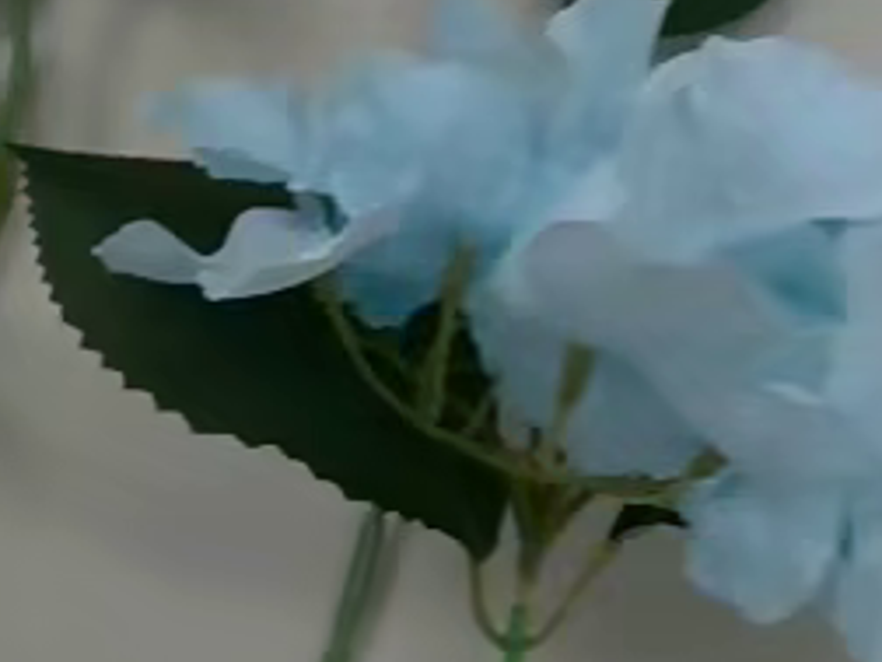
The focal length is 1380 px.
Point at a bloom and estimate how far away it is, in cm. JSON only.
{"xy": [876, 422], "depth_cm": 18.3}
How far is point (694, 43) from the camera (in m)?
0.286
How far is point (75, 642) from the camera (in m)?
0.357
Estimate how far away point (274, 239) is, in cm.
21.1
